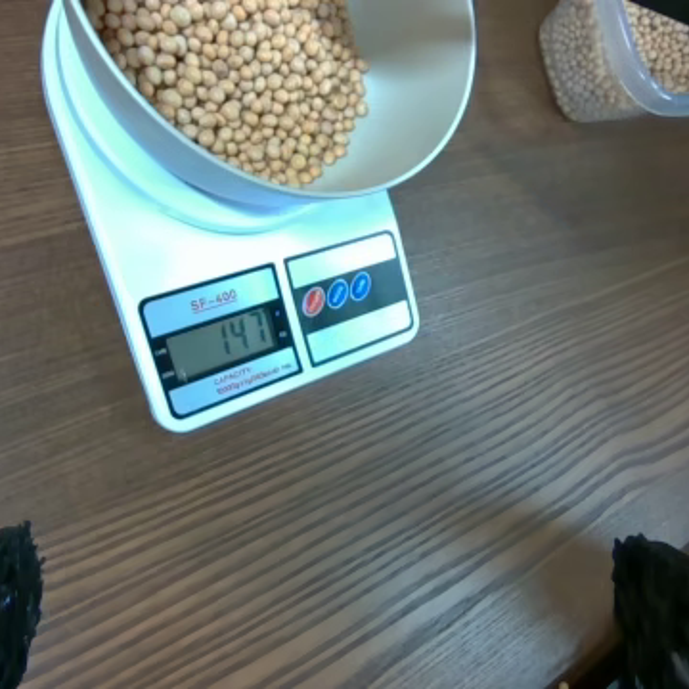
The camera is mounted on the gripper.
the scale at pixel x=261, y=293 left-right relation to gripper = Left.
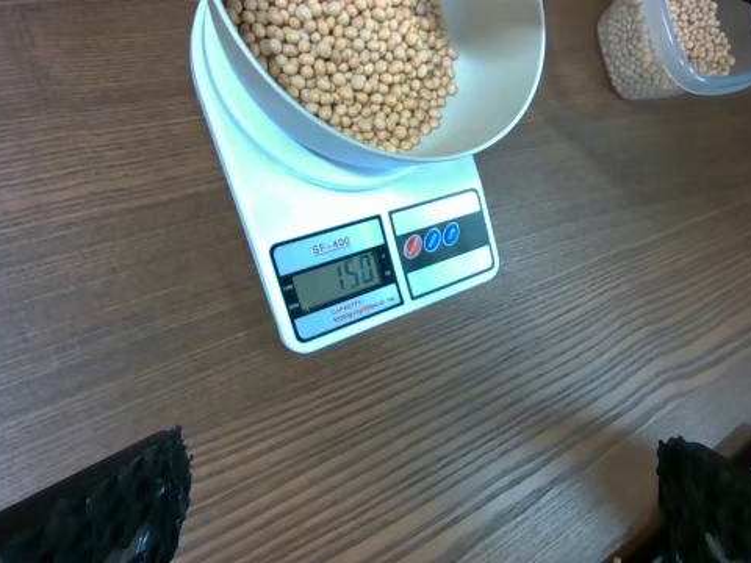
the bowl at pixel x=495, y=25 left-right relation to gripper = Right.
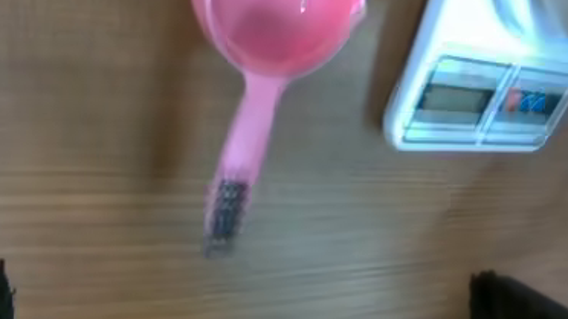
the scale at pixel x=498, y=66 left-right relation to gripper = Right.
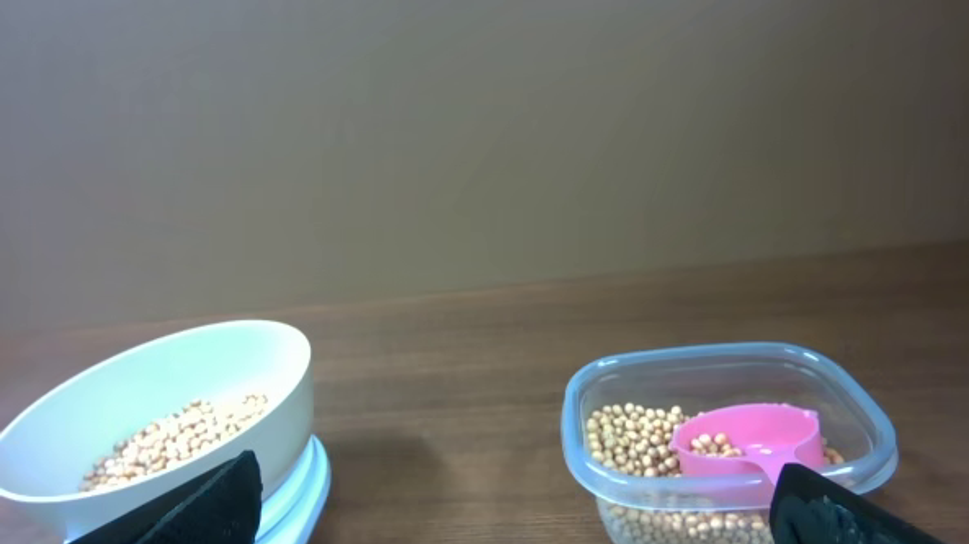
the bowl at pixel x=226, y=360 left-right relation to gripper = Left.
